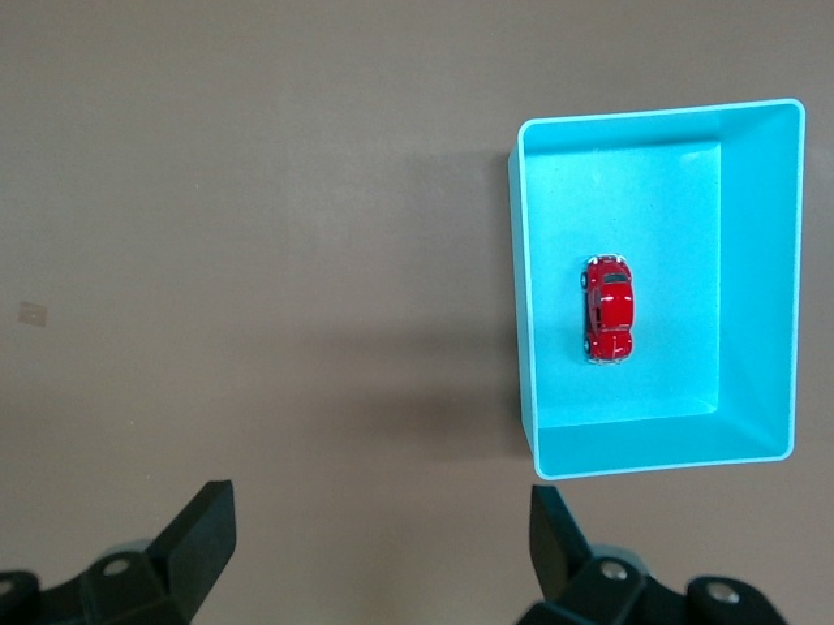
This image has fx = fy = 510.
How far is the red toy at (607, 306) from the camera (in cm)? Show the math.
Actual size ≈ 11.0 cm
Opposite edges: (606, 255), (610, 362)
Apparent size = √((610 − 606)² + (362 − 255)²) = 107 px
Distance from the camera = focal length × actual size / apparent size = 510 × 11.0 / 107 = 52.4 cm
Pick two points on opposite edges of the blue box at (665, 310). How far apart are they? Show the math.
Actual size ≈ 31.7 cm
Opposite edges: (655, 111), (674, 466)
Apparent size = √((674 − 655)² + (466 − 111)²) = 356 px
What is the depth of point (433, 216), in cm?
52.4
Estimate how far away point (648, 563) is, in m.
0.580
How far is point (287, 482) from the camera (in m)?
0.562
